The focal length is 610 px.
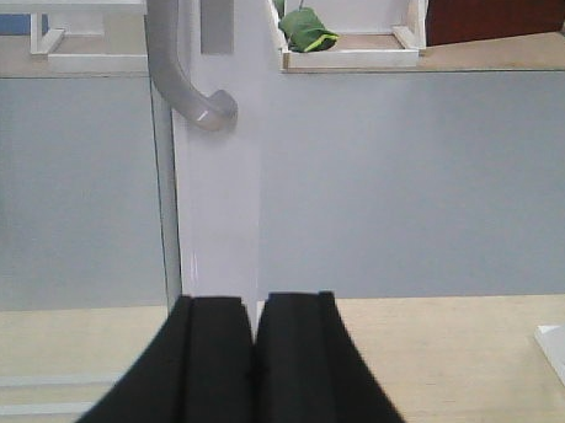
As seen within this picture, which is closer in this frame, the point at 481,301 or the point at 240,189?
the point at 240,189

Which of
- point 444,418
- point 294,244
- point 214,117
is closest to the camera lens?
point 214,117

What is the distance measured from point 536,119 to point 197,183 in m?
2.11

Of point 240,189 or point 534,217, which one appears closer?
point 240,189

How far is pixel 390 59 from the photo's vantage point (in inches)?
107.79

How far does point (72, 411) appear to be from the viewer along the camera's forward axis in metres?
0.78

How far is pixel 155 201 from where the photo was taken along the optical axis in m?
0.57

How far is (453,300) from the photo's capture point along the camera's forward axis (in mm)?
1445

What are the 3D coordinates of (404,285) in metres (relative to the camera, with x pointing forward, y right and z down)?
(1.537, 0.301, 0.183)

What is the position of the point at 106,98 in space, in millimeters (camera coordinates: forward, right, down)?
(524, -154, -99)

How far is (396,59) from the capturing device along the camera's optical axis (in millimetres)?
2741

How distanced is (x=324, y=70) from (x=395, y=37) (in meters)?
0.60

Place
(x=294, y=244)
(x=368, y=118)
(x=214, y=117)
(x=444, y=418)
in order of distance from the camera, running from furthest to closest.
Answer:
(x=368, y=118), (x=294, y=244), (x=444, y=418), (x=214, y=117)

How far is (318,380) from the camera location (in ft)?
0.28

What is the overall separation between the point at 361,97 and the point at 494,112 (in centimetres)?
51.4

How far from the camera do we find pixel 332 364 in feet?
0.29

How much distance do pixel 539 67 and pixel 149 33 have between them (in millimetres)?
2716

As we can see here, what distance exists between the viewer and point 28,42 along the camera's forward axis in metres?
0.50

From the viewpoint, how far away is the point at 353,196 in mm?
1872

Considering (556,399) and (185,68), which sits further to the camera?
(556,399)

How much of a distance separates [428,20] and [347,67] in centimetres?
52.9

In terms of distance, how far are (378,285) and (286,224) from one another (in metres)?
0.34

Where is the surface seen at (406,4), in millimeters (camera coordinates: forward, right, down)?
(3090, 631, -1055)
